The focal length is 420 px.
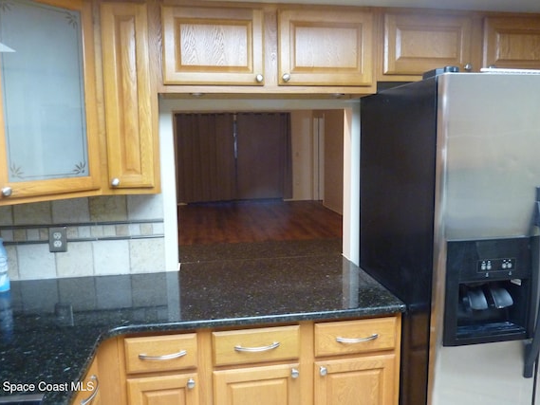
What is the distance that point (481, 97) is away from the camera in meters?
1.38

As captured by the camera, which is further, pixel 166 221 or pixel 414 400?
pixel 166 221

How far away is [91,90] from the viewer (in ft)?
5.33

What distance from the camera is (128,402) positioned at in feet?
5.08

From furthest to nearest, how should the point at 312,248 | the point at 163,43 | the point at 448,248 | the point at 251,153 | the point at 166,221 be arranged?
the point at 251,153 → the point at 312,248 → the point at 166,221 → the point at 163,43 → the point at 448,248

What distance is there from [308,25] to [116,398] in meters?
1.63

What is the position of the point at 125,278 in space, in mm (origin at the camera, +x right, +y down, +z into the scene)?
(-687, 362, 2021)

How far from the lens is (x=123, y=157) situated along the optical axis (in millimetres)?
1703

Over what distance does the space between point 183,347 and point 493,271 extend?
1.12 meters

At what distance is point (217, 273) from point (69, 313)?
2.26ft

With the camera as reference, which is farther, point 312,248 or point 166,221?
point 312,248

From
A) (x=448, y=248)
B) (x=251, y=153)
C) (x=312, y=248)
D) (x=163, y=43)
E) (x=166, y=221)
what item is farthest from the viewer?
(x=251, y=153)

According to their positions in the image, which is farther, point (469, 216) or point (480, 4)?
point (480, 4)

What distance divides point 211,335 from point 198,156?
706 cm

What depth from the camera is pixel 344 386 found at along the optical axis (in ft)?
5.53

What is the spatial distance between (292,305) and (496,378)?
2.56 feet

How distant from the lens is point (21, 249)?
1.96 meters

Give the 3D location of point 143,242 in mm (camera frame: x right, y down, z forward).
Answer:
(-615, 194, 2066)

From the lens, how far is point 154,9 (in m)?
1.66

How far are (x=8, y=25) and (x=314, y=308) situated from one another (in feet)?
4.71

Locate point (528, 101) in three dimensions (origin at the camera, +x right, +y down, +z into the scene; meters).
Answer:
(0.85, -0.33, 1.41)

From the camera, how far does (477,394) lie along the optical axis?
5.06 ft

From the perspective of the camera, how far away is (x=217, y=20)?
1698 mm
